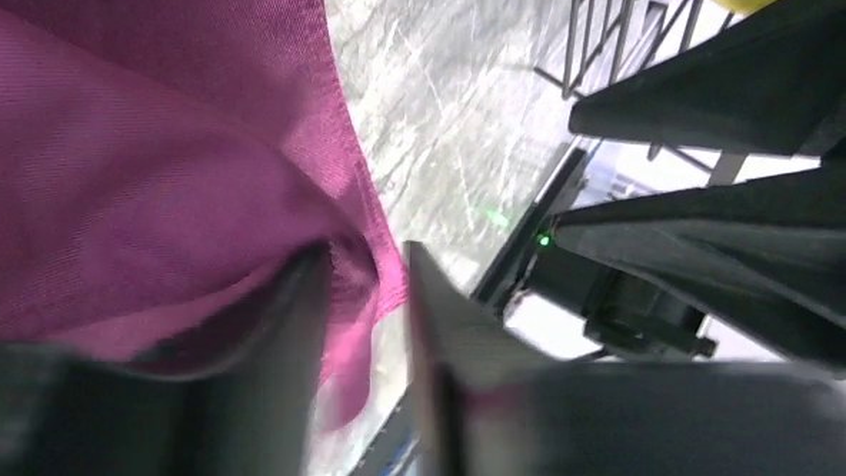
- lateral correction for the cloth @ (x=142, y=132): Left.
